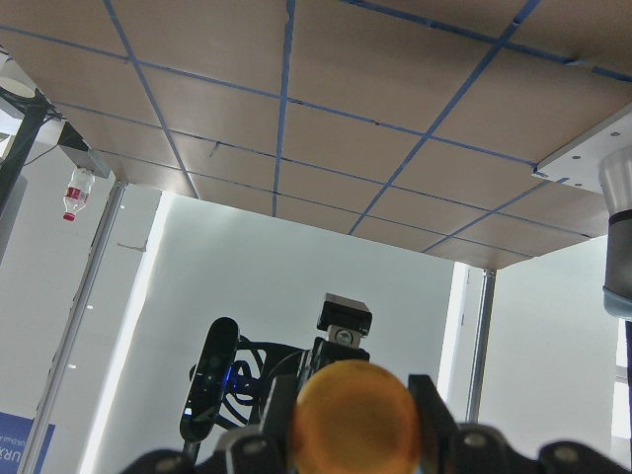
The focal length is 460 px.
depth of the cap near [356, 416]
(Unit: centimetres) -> 12.8
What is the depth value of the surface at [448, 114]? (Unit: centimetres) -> 67.6
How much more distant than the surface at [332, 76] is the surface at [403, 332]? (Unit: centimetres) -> 161.7
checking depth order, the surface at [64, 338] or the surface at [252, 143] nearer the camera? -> surface at [252, 143]
